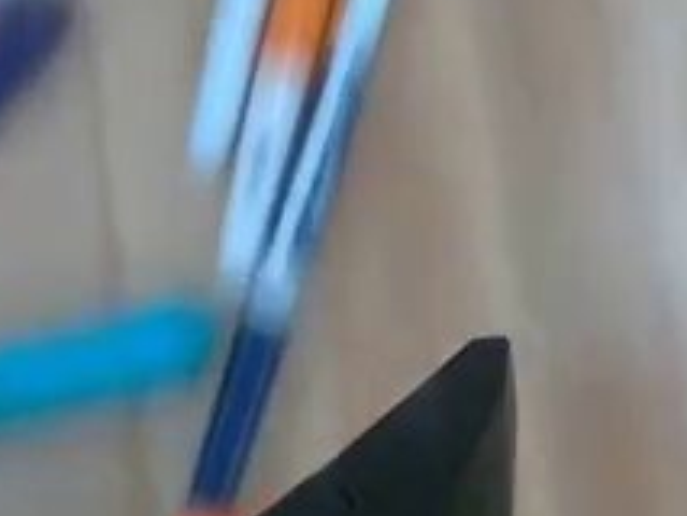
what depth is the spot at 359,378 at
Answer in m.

0.25 m

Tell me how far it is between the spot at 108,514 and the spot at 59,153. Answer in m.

0.08 m

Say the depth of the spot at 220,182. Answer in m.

0.25 m

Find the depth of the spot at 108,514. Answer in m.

0.25 m

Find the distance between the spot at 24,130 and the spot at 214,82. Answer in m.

0.05 m

